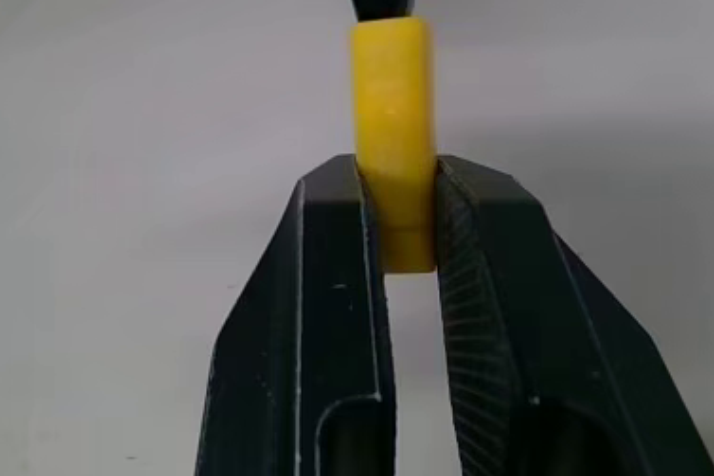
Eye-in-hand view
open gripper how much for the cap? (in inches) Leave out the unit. 0.4
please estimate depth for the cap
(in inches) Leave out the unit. 3.7
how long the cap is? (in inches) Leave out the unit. 1.2
